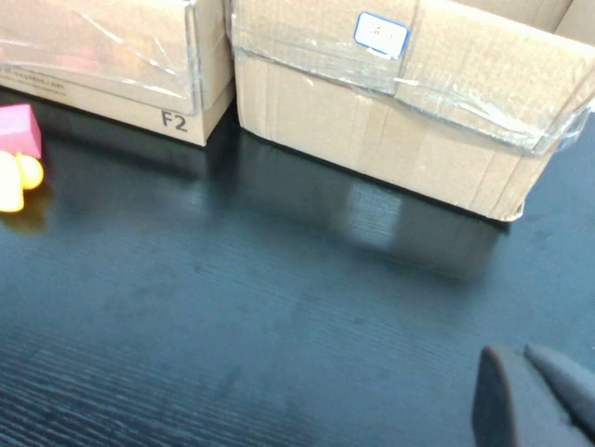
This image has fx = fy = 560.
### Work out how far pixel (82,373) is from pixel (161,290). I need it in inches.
About 3.3 inches.

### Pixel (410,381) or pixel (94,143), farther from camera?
Pixel (94,143).

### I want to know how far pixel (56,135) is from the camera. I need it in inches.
About 21.3 inches.

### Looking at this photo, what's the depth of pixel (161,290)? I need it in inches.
About 17.7 inches.

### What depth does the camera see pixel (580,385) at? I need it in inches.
About 3.8 inches.

